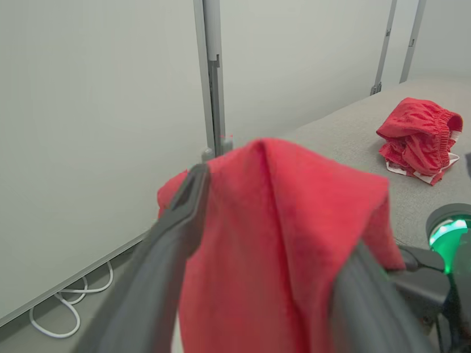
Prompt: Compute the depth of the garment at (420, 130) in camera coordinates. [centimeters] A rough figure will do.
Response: 43 centimeters from the camera.

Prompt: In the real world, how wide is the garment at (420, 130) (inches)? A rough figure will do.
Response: Looks like 5 inches.

